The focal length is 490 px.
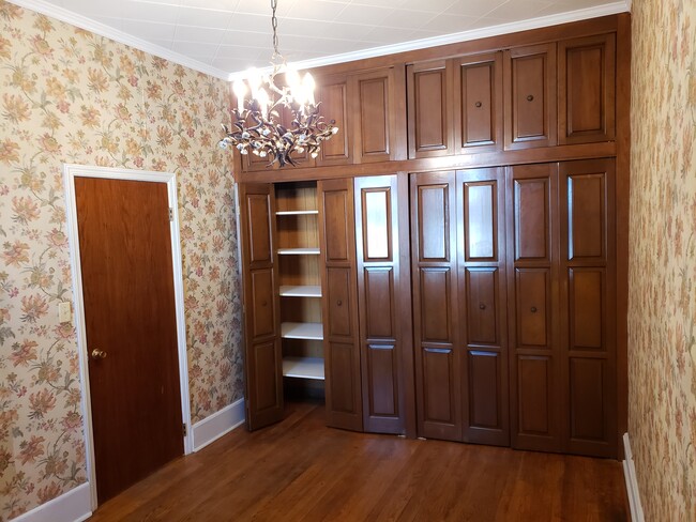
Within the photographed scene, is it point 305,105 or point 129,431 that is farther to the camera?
point 129,431

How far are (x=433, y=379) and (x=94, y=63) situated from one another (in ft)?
10.3

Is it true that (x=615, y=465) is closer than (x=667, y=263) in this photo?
No

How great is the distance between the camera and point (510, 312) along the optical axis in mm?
3475

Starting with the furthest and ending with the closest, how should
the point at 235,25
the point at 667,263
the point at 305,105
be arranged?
the point at 235,25
the point at 305,105
the point at 667,263

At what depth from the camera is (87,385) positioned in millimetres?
2959

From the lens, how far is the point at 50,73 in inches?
109

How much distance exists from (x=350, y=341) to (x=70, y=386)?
1.98 meters

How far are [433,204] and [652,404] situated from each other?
2044mm

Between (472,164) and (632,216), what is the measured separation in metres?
1.08

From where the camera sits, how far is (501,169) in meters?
3.43

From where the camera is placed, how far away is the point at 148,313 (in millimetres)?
3402

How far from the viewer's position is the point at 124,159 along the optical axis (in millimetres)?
3236

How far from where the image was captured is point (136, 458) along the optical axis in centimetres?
331

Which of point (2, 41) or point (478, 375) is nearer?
point (2, 41)

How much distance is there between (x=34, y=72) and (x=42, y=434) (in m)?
2.00

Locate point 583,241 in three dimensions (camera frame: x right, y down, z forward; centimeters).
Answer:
(156, -13, 326)

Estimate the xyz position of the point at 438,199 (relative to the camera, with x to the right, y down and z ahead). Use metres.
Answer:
(0.67, -0.45, 3.61)

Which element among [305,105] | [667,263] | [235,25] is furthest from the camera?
[235,25]

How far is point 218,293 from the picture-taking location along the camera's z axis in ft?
13.3

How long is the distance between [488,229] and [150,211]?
2382 millimetres

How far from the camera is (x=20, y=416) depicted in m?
2.61

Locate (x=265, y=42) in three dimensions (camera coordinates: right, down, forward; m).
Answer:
(-0.58, -1.54, 3.44)
